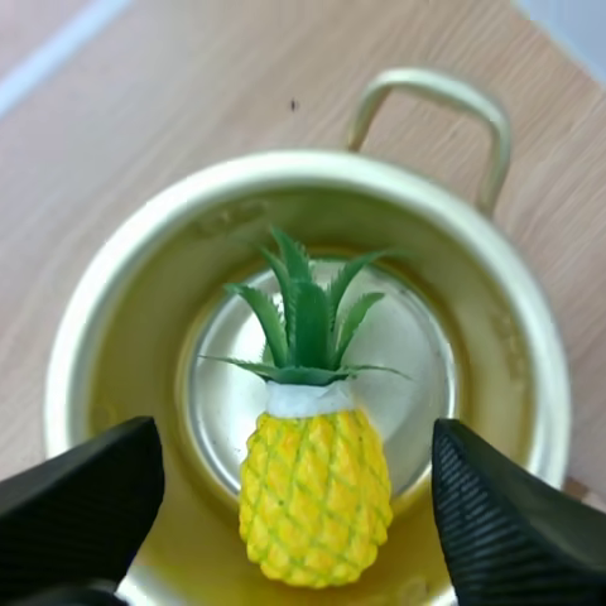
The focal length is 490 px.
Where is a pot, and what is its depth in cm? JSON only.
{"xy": [462, 322], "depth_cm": 20.0}
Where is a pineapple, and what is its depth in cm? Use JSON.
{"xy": [316, 514], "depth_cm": 16.3}
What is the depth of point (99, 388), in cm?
16.3
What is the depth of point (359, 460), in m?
0.171
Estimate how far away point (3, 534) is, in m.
0.066
